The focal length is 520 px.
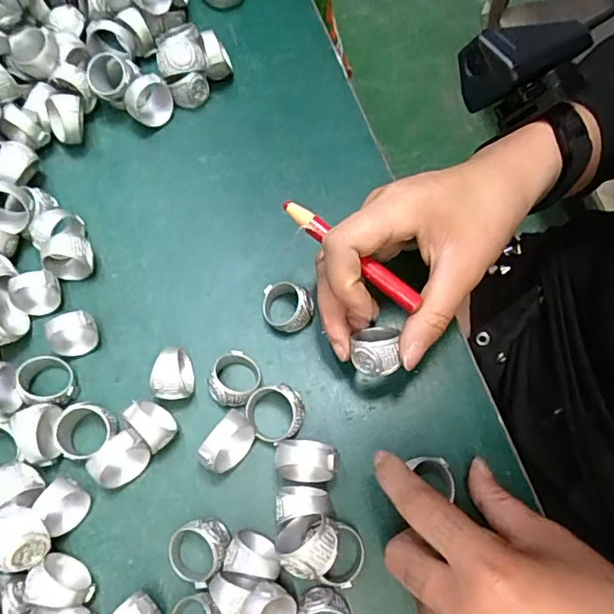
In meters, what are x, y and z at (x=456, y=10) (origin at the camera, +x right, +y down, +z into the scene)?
(0.385, -0.757, 1.372)

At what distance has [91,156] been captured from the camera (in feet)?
1.033

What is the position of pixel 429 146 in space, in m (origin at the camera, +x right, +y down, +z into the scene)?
(0.264, -0.342, 1.134)

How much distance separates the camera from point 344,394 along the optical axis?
259 mm

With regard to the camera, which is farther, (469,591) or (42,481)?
(42,481)

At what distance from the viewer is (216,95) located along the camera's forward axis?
1.085ft

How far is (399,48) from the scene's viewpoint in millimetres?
1311

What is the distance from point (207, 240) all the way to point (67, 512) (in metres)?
0.153

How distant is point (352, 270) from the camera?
0.723 feet

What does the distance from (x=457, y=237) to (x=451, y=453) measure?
0.338 feet

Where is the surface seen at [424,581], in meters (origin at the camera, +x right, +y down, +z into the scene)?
(0.043, 0.101, 0.185)

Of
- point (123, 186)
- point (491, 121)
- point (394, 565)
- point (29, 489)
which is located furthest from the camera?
point (491, 121)

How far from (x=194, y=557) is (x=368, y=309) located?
137 mm

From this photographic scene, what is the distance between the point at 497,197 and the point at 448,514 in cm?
14.1

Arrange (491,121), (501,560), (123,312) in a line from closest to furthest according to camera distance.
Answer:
(501,560)
(123,312)
(491,121)

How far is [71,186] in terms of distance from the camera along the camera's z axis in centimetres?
30.8

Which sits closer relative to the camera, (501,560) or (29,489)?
(501,560)

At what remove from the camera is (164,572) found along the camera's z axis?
232 mm

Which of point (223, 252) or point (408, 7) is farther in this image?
point (408, 7)

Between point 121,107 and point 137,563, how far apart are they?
249 mm

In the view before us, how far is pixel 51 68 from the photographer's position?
307 mm

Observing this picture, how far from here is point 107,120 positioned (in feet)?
1.057

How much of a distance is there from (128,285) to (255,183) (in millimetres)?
92
